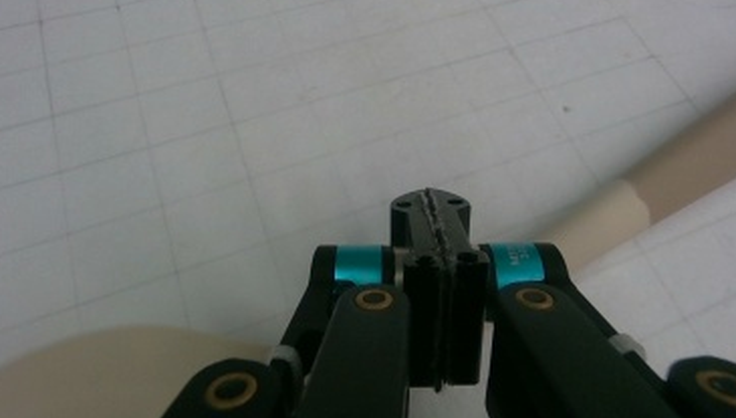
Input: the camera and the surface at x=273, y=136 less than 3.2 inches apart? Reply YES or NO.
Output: NO
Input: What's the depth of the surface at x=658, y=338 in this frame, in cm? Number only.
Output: 10.9
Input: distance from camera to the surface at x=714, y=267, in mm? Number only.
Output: 118
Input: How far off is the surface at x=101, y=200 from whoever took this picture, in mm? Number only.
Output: 119
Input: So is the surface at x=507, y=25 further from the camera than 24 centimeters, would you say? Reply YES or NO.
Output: NO
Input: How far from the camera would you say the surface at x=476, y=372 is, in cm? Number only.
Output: 7.7
